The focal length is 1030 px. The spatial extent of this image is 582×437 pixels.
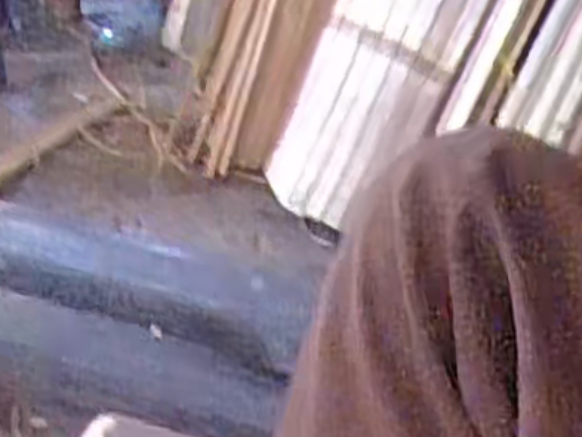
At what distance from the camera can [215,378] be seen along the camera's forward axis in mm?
873

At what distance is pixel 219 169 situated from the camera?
131.8 centimetres

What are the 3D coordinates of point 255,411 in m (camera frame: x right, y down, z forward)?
(-0.029, 0.158, 0.850)

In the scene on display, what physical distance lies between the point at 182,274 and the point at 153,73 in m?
0.928

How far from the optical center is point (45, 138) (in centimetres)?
150.9

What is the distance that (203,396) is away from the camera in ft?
2.877

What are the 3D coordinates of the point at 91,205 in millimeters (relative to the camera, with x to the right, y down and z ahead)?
(-272, -18, 1396)

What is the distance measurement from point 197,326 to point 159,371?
2.09 inches

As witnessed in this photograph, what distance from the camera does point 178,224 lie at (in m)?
1.440

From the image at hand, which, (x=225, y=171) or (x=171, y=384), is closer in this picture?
(x=171, y=384)

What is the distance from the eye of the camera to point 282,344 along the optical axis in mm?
846

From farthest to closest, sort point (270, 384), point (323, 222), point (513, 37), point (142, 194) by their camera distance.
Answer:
point (142, 194) → point (323, 222) → point (513, 37) → point (270, 384)

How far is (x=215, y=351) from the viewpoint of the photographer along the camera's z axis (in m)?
0.872

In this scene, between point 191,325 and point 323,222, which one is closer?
point 191,325

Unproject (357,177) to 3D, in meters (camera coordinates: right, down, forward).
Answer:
(0.075, -0.047, 1.163)

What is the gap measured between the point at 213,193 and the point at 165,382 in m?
0.540

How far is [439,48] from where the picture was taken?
110.2 cm

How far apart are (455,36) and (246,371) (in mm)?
460

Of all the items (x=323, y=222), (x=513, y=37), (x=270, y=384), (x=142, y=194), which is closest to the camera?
(x=270, y=384)

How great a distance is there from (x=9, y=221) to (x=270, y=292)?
11.88 inches

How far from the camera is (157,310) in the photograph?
0.879 metres

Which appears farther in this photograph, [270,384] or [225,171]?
[225,171]

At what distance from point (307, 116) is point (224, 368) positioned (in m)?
0.398
